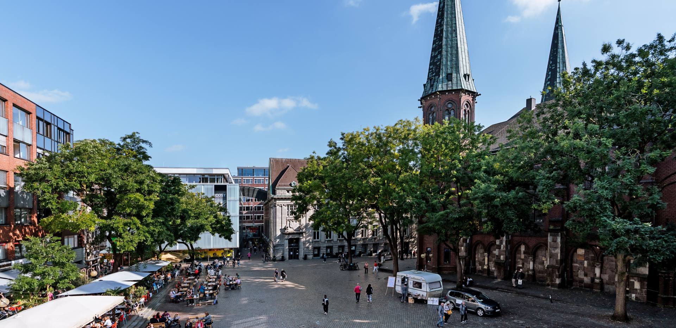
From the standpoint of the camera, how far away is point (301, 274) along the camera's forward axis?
135ft

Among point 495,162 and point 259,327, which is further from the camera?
point 495,162

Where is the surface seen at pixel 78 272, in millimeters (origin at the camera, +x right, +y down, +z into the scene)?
(-17149, 7208, 25047)

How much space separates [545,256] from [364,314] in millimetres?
19328

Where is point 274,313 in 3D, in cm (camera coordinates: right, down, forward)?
(-396, 933, 2366)

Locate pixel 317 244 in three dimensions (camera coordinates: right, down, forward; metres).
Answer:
(-3.21, 12.29, 58.06)

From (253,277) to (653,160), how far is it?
33.6 meters

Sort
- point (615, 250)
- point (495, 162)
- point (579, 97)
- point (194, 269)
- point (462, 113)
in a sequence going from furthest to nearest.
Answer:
point (462, 113)
point (194, 269)
point (495, 162)
point (579, 97)
point (615, 250)

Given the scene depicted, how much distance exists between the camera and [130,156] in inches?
1241

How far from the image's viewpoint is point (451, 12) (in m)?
54.1

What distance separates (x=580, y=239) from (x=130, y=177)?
1208 inches

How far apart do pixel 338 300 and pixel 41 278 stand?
18799 mm

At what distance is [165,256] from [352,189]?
1344 inches

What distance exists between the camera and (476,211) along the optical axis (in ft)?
85.6

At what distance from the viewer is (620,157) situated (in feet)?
60.2

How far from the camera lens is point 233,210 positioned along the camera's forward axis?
60.4 metres

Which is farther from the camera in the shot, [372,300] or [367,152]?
[367,152]

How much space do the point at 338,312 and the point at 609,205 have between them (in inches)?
629

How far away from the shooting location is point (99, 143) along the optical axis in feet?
92.7

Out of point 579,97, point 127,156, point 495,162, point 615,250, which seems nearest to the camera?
point 615,250

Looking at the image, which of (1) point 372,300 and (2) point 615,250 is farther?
(1) point 372,300

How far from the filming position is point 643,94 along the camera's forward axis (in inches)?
762

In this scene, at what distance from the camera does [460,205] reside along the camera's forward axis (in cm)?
2984
